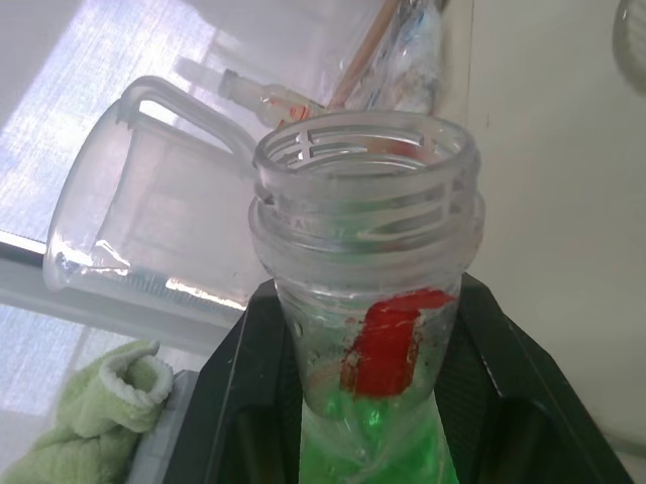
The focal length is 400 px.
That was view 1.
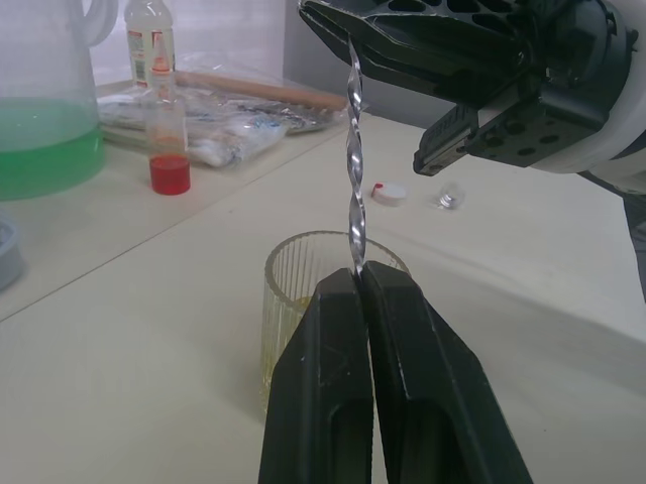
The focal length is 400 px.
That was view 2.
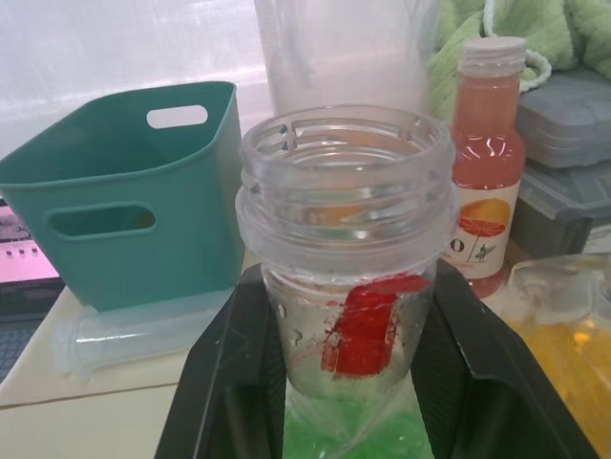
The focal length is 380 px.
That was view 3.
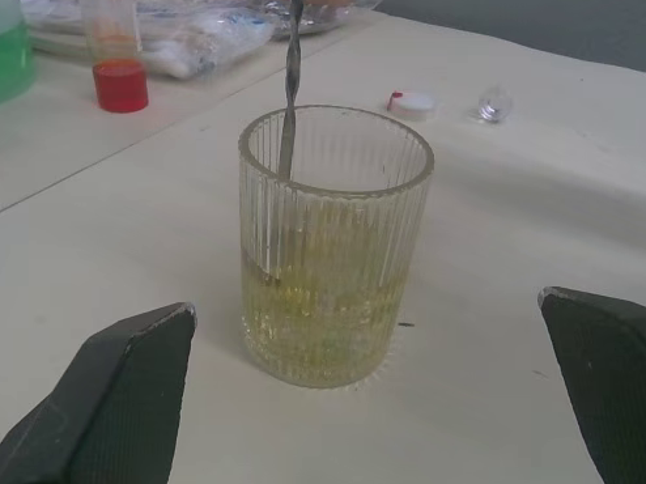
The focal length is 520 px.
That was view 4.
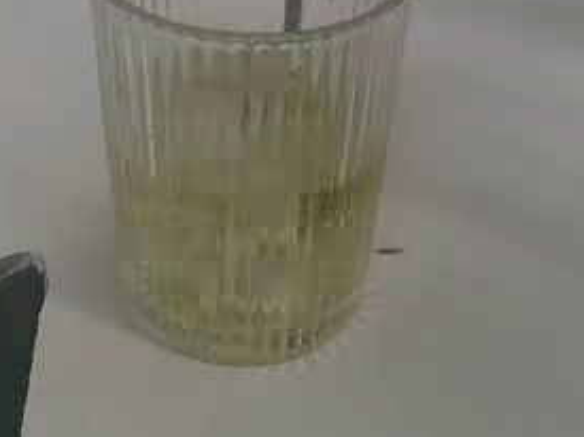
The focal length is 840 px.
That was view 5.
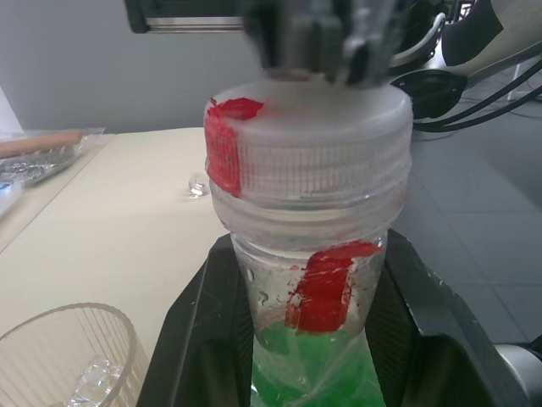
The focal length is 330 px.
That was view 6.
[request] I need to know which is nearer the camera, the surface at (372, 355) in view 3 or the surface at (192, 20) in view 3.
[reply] the surface at (372, 355) in view 3
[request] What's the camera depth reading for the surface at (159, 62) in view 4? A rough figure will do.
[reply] 43 cm
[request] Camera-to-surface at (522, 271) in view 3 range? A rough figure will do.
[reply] 18 cm
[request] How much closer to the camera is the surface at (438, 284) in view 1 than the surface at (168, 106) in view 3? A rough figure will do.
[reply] 40 cm
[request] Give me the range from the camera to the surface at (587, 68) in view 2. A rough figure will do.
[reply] 12 cm
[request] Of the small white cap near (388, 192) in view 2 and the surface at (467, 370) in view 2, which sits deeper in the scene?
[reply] the small white cap near (388, 192) in view 2
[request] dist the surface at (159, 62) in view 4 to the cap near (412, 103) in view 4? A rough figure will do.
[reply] 21 cm
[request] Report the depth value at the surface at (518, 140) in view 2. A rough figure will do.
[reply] 14 cm
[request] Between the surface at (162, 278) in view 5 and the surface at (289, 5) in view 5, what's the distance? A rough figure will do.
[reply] 7 cm
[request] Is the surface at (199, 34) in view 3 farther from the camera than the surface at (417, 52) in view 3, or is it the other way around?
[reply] the surface at (199, 34) in view 3
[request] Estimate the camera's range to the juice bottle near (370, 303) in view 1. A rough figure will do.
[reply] 6 cm
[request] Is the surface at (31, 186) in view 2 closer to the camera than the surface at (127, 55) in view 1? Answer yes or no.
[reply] yes
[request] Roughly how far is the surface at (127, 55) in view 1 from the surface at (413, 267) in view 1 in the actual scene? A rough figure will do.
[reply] 85 cm
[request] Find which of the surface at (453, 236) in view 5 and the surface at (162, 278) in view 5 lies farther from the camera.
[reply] the surface at (453, 236) in view 5
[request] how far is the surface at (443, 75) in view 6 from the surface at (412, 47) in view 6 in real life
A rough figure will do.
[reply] 3 cm
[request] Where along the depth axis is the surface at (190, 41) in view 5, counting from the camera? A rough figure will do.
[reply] 15 cm
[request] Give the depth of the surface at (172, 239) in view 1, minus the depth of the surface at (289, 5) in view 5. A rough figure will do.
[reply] 12 cm
